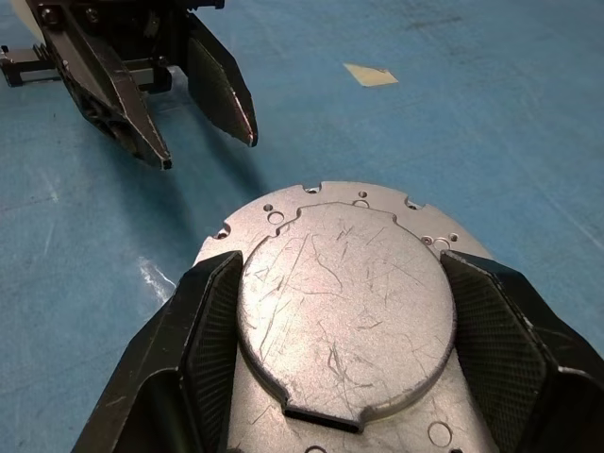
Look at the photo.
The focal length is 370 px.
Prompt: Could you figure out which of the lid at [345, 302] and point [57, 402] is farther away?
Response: Point [57, 402] is the farther one.

